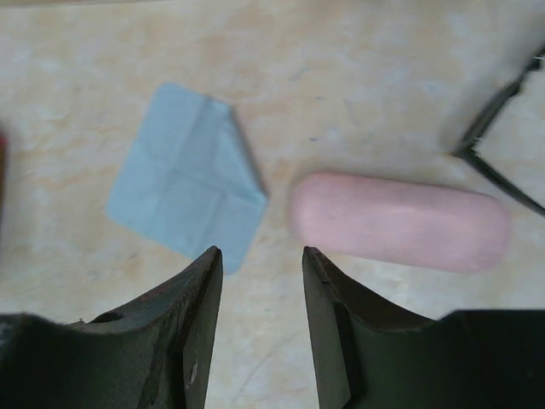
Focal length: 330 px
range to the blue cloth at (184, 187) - 0.295 m
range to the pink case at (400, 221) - 0.235 m
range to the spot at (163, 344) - 0.065 m
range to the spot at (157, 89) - 0.301 m
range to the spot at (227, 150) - 0.286 m
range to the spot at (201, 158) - 0.293 m
